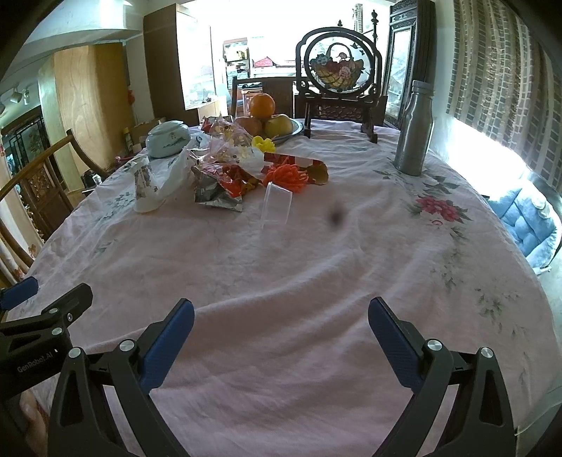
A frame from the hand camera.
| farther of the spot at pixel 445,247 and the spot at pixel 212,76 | spot at pixel 212,76 |
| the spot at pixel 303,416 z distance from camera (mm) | 119 |
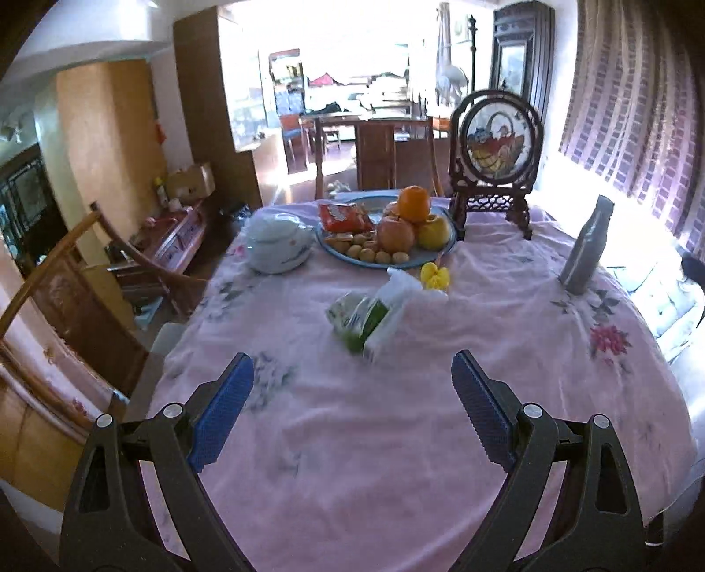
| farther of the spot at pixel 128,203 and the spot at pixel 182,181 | spot at pixel 182,181 |
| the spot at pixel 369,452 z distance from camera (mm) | 266 |
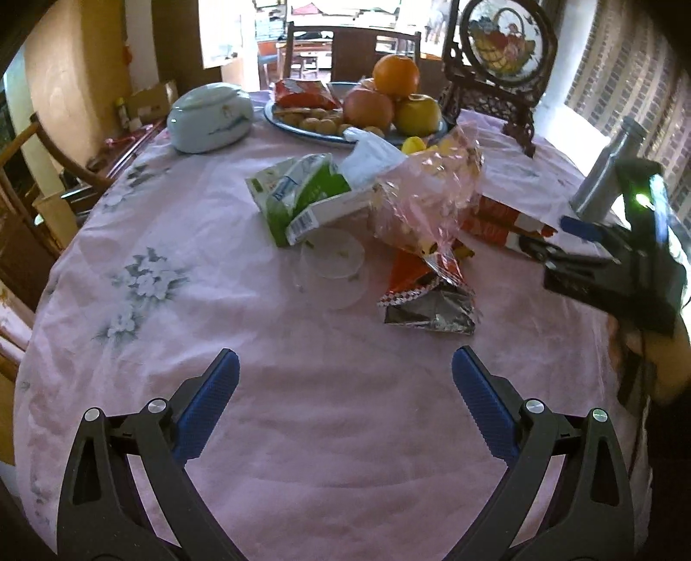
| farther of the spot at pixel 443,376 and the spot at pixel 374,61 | spot at pixel 374,61 |
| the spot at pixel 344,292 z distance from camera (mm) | 195 |
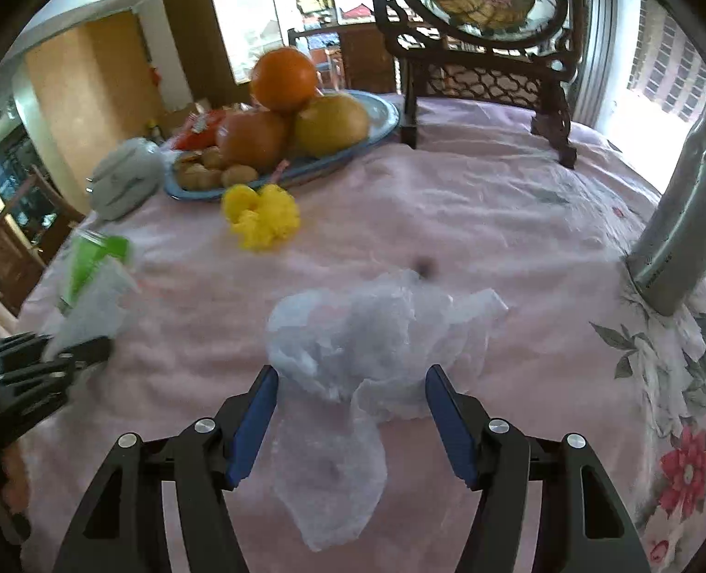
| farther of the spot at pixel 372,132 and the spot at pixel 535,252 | spot at pixel 372,132 |
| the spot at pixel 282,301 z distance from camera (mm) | 154 |
